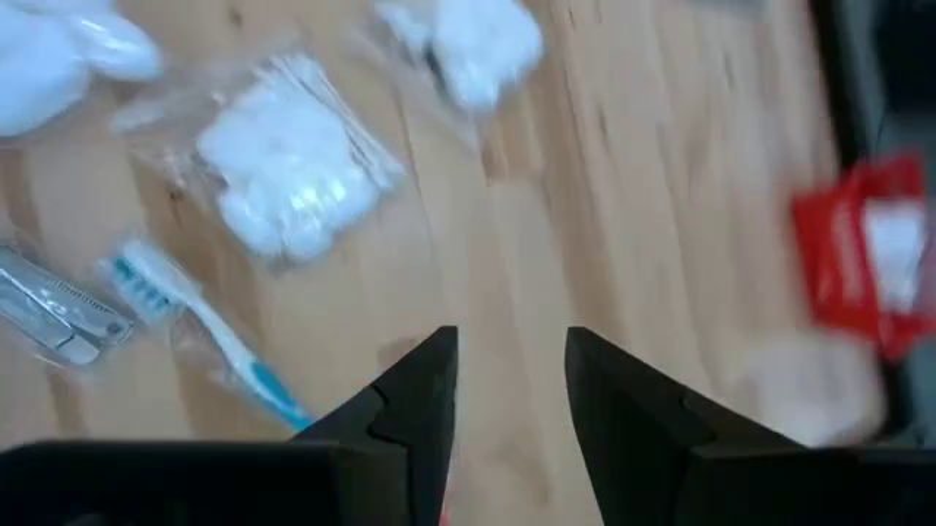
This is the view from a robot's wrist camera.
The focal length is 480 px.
finger-to-silvery sachet at [51, 309] gap: 19 cm.
axial distance tip to the white-blue toothbrush at [221, 344]: 9 cm.
lateral move to align with the white-blue toothbrush at [221, 344]: Left: 12 cm.
